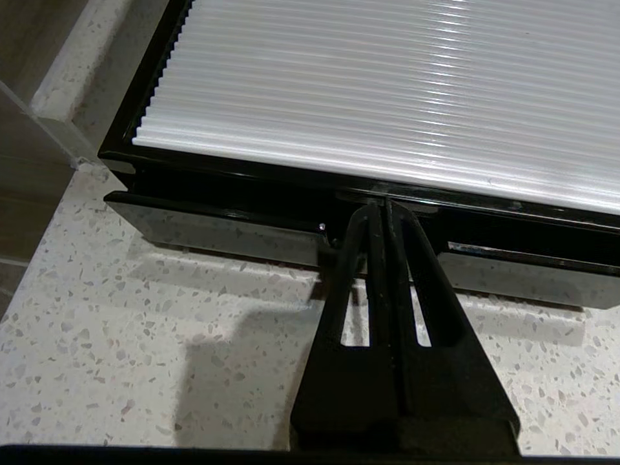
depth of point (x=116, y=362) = 19.3 centimetres.
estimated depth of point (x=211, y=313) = 19.9 centimetres.
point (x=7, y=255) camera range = 49.7 centimetres.
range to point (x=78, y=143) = 21.7 centimetres.
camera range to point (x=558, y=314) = 18.9 centimetres.
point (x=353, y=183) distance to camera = 14.8 centimetres.
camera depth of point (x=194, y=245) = 19.4 centimetres.
